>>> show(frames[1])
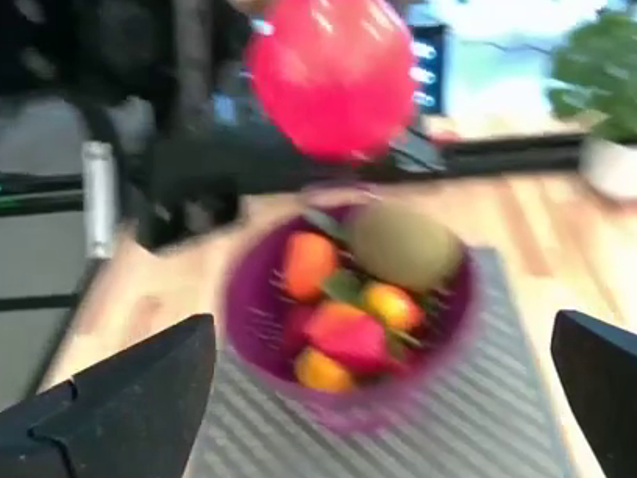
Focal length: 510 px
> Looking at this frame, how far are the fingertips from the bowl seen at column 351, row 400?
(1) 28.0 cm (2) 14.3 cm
(2) 14.3 cm
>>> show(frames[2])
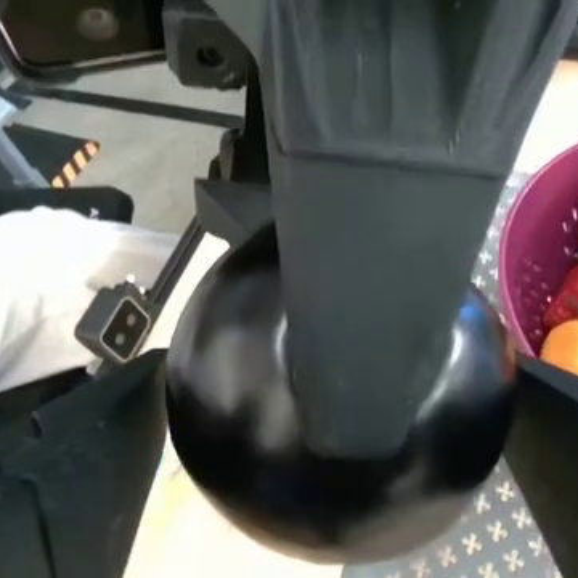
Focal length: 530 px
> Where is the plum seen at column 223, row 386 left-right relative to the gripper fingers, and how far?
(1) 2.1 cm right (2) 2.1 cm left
(2) 2.1 cm left
